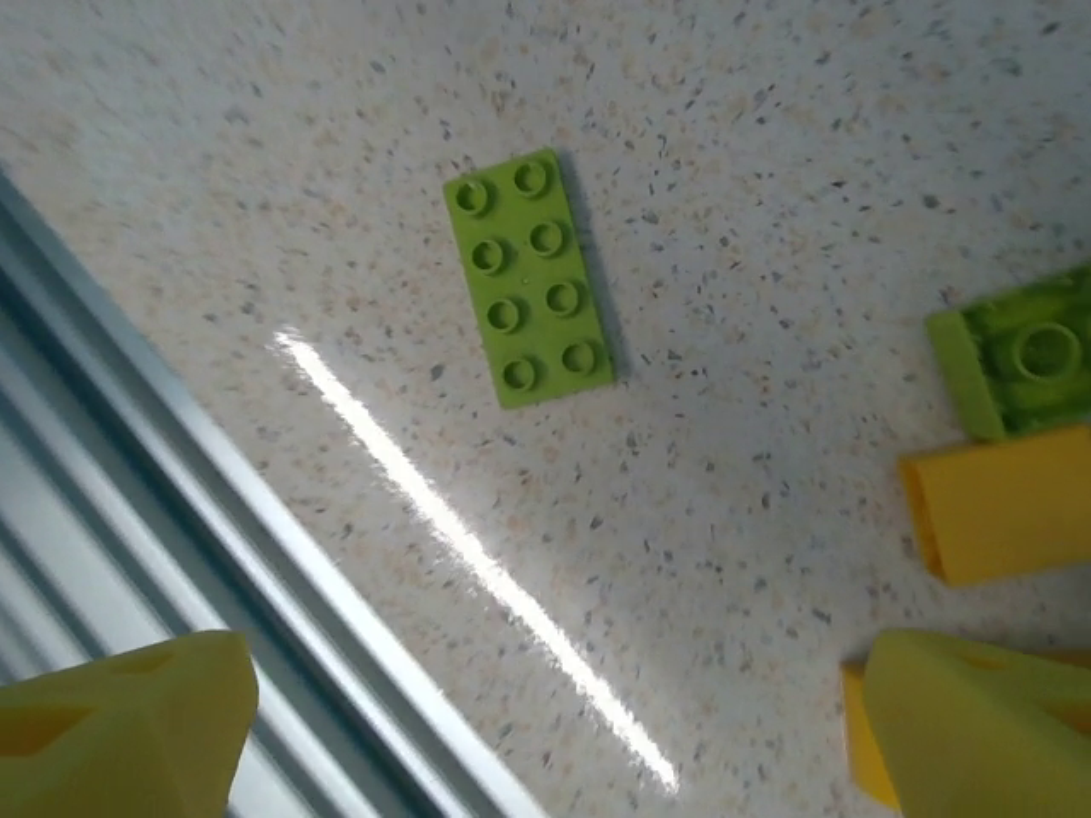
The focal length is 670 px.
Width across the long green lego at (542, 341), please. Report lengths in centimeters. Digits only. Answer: 3.1
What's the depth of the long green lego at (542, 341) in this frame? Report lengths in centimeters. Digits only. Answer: 17.6
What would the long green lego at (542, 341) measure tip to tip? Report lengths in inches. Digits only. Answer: 2.5
